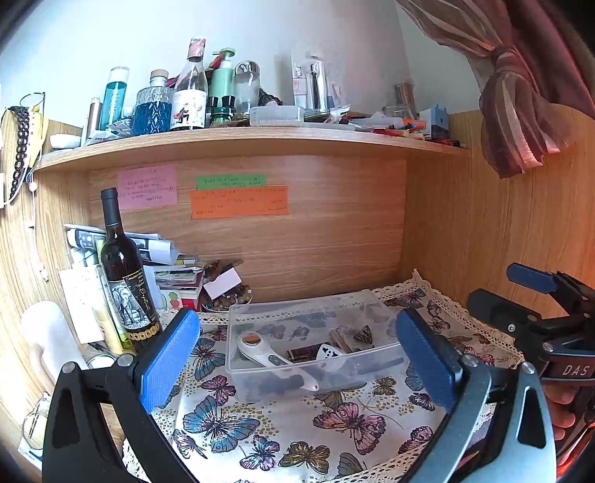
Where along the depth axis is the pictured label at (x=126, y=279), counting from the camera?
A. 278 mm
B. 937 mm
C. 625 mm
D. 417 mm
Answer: A
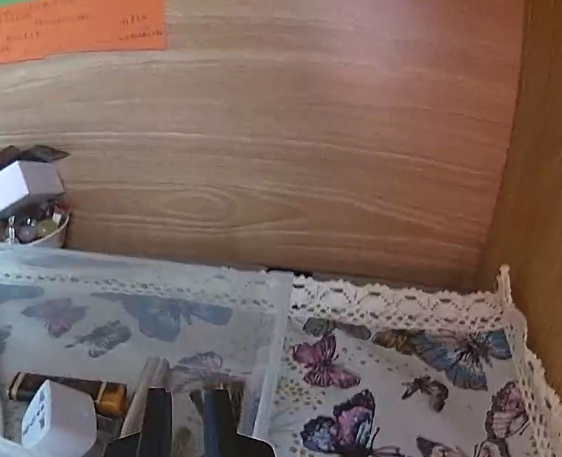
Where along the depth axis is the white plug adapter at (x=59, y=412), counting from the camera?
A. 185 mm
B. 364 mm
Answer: A
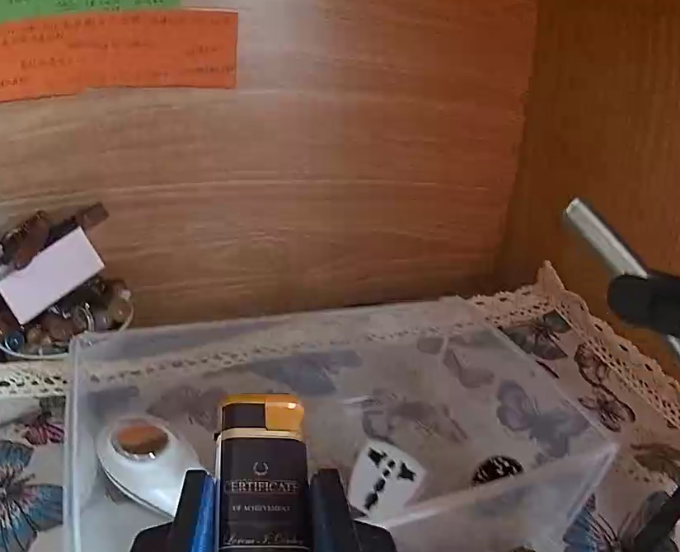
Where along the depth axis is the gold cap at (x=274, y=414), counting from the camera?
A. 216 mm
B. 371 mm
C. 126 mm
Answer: C
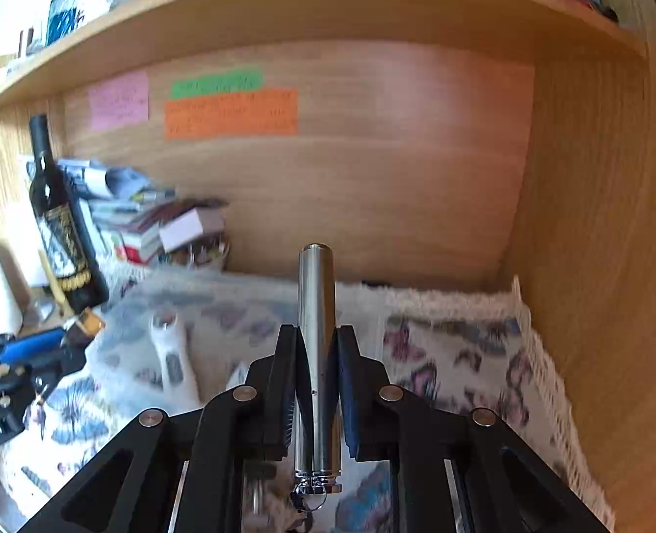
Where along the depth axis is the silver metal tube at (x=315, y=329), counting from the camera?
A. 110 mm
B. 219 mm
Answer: A
